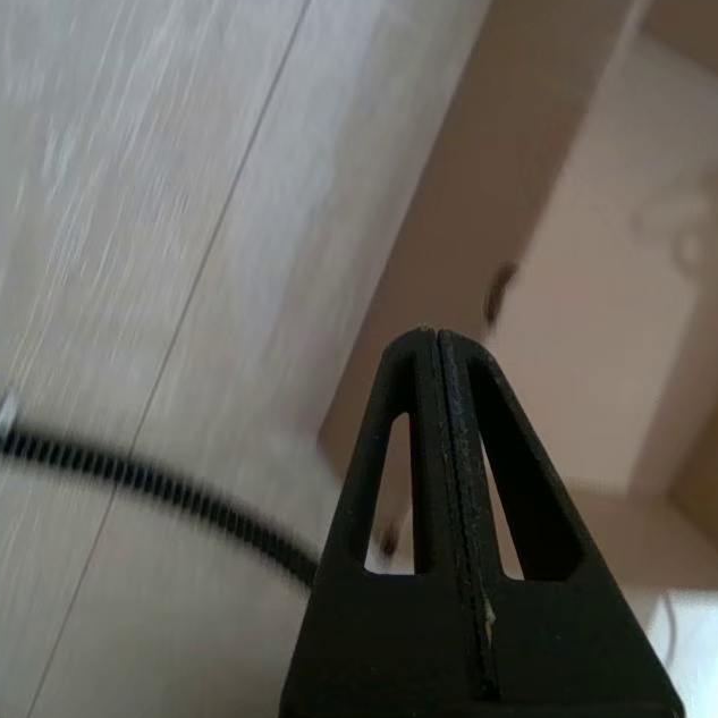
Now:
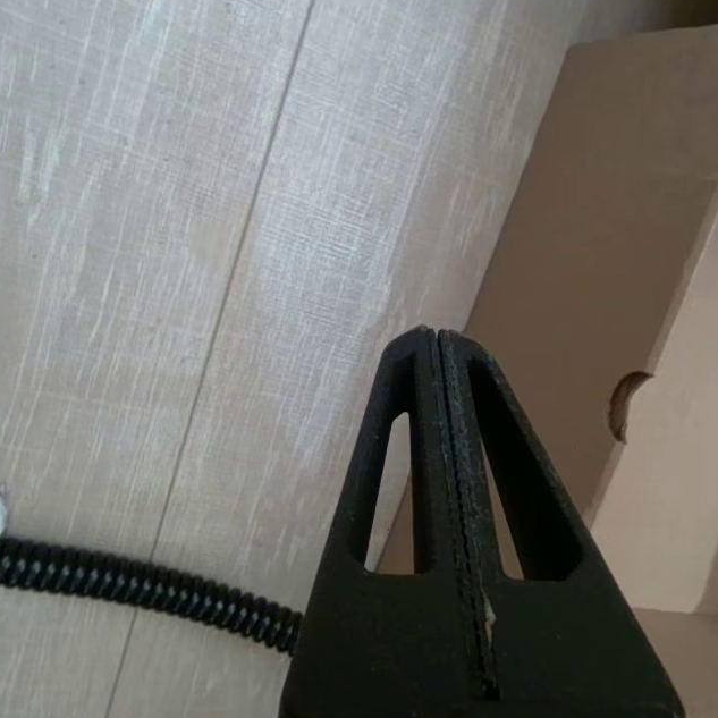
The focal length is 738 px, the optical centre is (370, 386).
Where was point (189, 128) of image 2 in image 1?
[181, 131]
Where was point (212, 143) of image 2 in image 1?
[199, 144]
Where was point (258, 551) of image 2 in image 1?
[215, 461]
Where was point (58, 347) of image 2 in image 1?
[64, 294]
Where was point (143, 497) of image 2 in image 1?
[125, 409]
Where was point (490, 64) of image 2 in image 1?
[449, 90]
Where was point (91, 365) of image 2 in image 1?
[89, 310]
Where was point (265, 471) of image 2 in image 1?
[224, 404]
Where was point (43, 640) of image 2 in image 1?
[38, 511]
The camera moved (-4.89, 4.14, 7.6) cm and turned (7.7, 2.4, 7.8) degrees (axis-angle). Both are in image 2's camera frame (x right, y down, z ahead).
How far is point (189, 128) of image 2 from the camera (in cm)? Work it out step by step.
In image 1: (181, 131)
Lens distortion: small
Without the rotation = (181, 131) rotated by (-7.7, -2.4, -7.8) degrees = (129, 264)
Parallax in y = 264 - 128 = 136 px
Pixels from centre = 264 - 386 = -122 px
Depth = (focal length * move down - pixels from centre * move ahead) / parallax = (738 * 4.14 - (-122) * 7.6) / 136 = (3055.32 - (-927.2)) / 136 = 3982.52 / 136 = 29.3 cm
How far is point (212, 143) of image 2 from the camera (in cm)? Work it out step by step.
In image 1: (199, 144)
Lens distortion: small
Without the rotation = (199, 144) rotated by (-7.7, -2.4, -7.8) degrees = (148, 274)
Parallax in y = 274 - 143 = 131 px
Pixels from centre = 274 - 386 = -112 px
Depth = (focal length * move down - pixels from centre * move ahead) / parallax = (738 * 4.14 - (-112) * 7.6) / 131 = (3055.32 - (-851.2)) / 131 = 3906.52 / 131 = 29.8 cm
